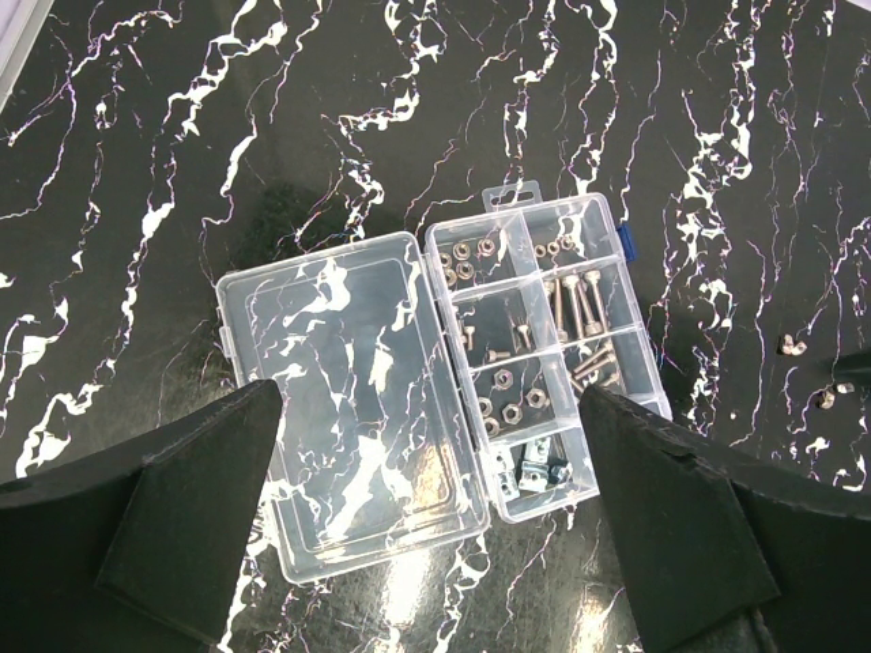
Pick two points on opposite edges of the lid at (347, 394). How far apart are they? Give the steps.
Real span ≈ 21.0 cm
Edge pixels: (311, 255), (390, 555)
Span in the image = √((390 - 311)² + (555 - 255)²) = 310 px
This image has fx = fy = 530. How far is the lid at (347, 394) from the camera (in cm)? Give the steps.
Depth = focal length × real span / span in the image = 530 × 21.0 / 310 = 35.9 cm
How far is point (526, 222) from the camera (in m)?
0.39
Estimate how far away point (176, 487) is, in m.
0.09
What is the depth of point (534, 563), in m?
0.37
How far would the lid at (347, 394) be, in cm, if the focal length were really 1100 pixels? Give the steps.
Depth = focal length × real span / span in the image = 1100 × 21.0 / 310 = 74.5 cm
